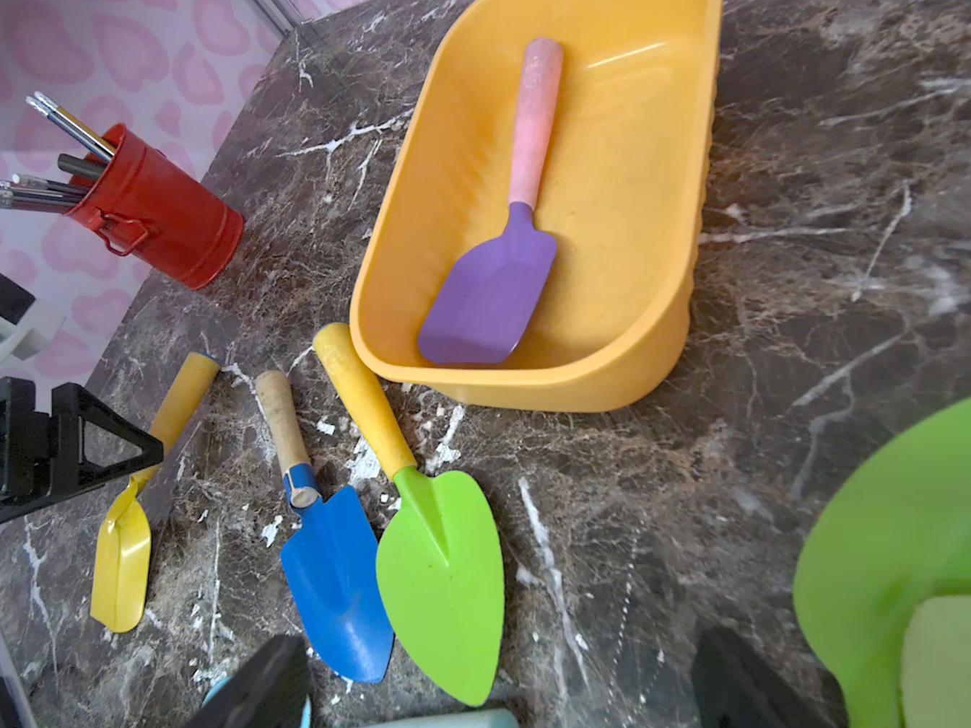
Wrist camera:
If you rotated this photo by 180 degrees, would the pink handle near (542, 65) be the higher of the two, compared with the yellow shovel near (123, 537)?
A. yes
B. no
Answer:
B
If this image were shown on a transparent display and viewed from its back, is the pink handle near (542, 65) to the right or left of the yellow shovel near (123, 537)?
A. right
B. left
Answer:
B
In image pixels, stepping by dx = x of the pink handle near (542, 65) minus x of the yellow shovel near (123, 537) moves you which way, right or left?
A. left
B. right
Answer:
B
